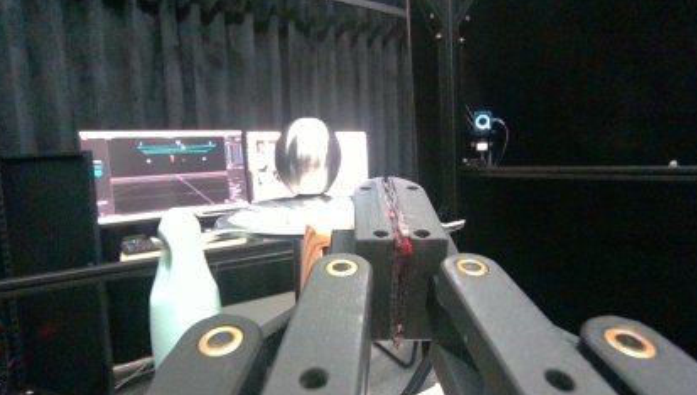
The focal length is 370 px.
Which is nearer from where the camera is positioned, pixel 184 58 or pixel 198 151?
pixel 198 151

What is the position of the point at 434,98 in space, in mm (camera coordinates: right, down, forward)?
(358, -411, 1523)

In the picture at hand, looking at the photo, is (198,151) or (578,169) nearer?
(578,169)

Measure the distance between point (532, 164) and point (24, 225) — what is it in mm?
2024

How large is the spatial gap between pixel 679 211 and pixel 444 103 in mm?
850

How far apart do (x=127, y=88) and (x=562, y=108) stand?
6.195 ft

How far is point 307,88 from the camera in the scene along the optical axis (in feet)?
7.220

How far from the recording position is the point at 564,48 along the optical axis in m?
1.206

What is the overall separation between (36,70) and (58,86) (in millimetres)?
105

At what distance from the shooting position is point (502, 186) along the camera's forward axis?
4.581ft

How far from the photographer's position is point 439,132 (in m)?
1.542

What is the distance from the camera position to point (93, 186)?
1.328 m

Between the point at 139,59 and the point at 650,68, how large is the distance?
203.0cm

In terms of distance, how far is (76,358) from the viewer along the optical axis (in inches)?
57.47

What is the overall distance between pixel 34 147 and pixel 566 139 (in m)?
2.148

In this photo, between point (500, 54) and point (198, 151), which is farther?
point (198, 151)

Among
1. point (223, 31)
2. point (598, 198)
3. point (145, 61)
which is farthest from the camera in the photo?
point (223, 31)

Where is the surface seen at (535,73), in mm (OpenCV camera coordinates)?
(666, -441, 1291)

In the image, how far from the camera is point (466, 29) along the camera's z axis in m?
1.496

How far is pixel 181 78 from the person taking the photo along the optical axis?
1872 mm

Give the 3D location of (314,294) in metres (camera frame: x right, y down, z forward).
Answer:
(-0.006, 0.017, 0.065)

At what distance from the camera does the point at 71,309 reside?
1.435 m

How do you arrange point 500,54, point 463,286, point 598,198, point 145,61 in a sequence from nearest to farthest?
point 463,286
point 598,198
point 500,54
point 145,61
